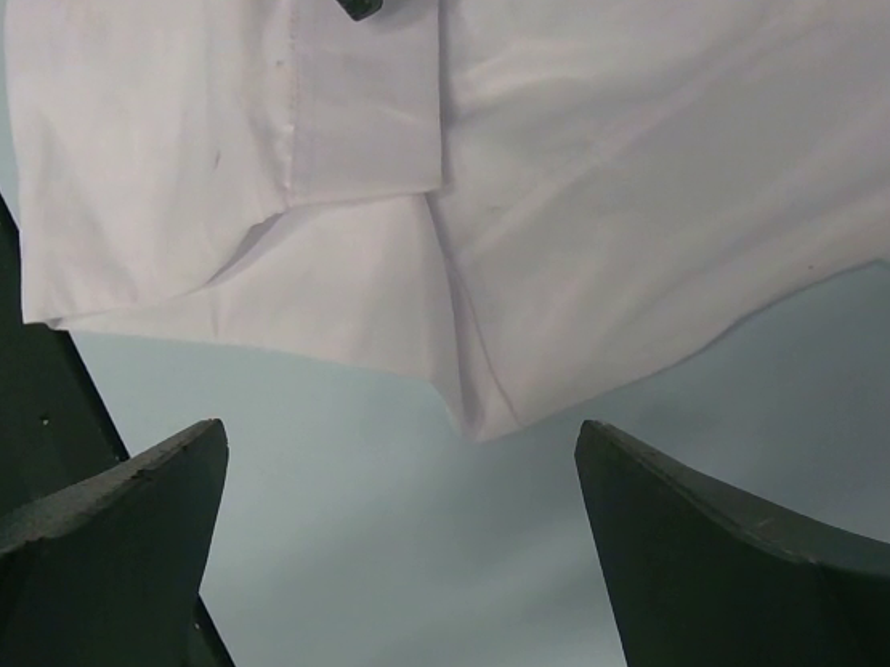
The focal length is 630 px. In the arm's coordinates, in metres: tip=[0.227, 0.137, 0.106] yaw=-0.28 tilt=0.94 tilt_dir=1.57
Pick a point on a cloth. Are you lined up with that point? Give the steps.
Cloth: pixel (677, 151)
Where the gripper would land if lowered straight down: (487, 411)
Error right in the picture ≈ 0.066 m
Error up in the picture ≈ 0.087 m
Picture right, in the arm's axes = (cos(yaw), sin(yaw)) = (cos(-0.28), sin(-0.28)) = (0.961, -0.276)
Picture up, in the arm's axes = (-sin(yaw), cos(yaw)) = (0.276, 0.961)
Move = error right × picture right + error up × picture up = 0.066 × (0.961, -0.276) + 0.087 × (0.276, 0.961) = (0.087, 0.065) m
New position = tip + move = (0.227, 0.137) + (0.087, 0.065) = (0.314, 0.202) m
Distance to move = √(0.087² + 0.065²) = 0.109 m
Lined up (within 0.02 m)? 0.109 ≥ 0.02, so no
